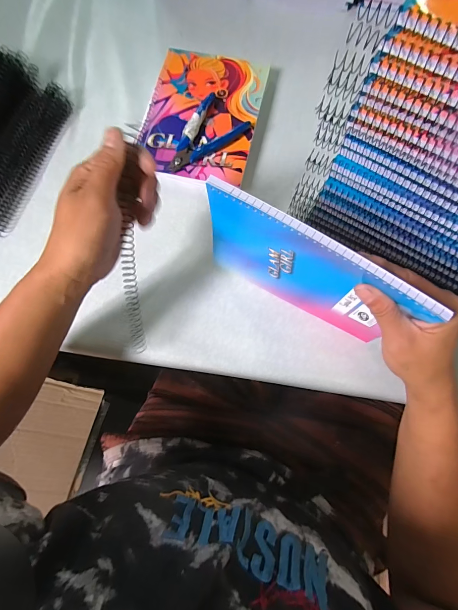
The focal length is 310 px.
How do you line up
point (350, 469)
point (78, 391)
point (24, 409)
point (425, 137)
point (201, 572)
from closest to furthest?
point (201, 572) < point (425, 137) < point (24, 409) < point (350, 469) < point (78, 391)

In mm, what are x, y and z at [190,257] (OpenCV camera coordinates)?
(-46, -57, 380)

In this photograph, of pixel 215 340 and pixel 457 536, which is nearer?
pixel 457 536

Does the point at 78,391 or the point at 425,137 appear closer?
the point at 425,137

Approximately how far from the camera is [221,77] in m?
0.423

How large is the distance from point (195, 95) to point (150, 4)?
0.210 metres

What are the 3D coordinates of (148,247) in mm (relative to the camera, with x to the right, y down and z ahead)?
(-98, -70, 379)

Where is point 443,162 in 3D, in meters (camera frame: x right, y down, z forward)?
(0.168, -0.112, 0.244)

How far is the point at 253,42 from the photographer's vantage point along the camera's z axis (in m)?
0.462

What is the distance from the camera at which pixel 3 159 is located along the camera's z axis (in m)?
0.394

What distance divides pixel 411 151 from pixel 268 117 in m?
0.240

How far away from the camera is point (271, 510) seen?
0.279 metres

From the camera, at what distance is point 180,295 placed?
36.8cm

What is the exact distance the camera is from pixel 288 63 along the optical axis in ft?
1.451

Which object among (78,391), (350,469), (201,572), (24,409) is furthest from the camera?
(78,391)

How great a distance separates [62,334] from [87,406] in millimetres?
301

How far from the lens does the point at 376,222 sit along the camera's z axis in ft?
1.048

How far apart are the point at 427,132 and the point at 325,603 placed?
34.1cm

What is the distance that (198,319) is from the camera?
14.21 inches

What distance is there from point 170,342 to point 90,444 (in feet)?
1.032

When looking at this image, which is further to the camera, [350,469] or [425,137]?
[350,469]

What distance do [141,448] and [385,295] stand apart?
349 mm

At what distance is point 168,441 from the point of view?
40.5cm
